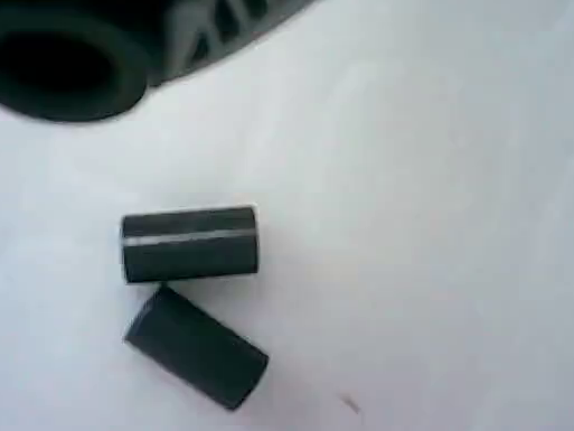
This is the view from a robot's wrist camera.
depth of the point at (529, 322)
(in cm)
Approximately 30.3 cm.
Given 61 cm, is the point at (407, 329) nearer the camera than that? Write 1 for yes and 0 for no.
1
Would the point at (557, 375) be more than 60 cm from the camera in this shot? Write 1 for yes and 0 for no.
0
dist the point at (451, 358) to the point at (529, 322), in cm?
About 5.4 cm apart.
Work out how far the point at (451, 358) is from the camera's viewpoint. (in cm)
Depth: 29.7 cm.
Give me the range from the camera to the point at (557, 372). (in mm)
Approximately 298 mm.
